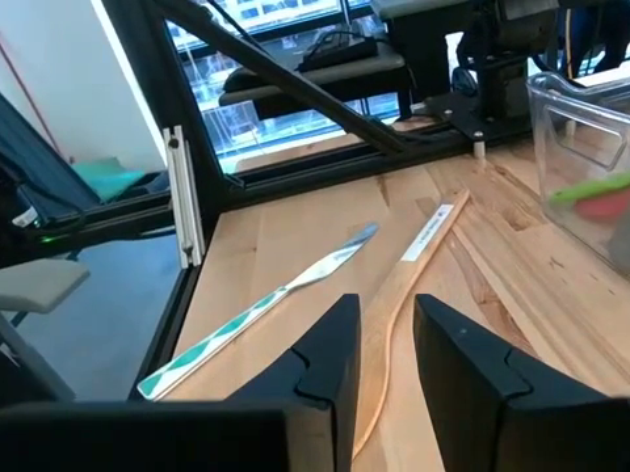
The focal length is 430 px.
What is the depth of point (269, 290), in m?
0.34
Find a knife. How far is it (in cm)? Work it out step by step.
Pixel: (261, 308)
Endpoints: (143, 395), (371, 228)
Apparent span = √((371 − 143)² + (395 − 228)²) = 283 px
Physical span ≈ 21.9 cm
Distance = focal length × physical span / apparent span = 430 × 21.9 / 283 = 33.3 cm
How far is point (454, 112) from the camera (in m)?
0.55
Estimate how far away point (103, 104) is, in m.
3.02
